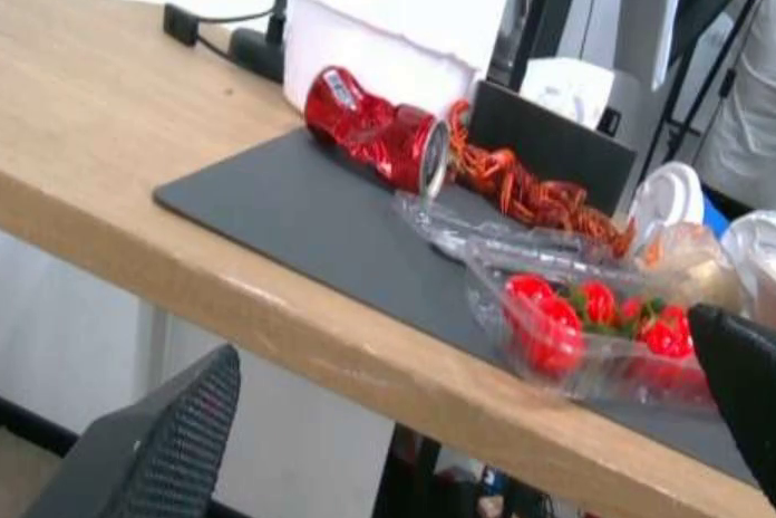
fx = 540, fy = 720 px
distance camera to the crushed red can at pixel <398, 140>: 42.5 centimetres.
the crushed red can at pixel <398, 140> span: 12.8 centimetres.
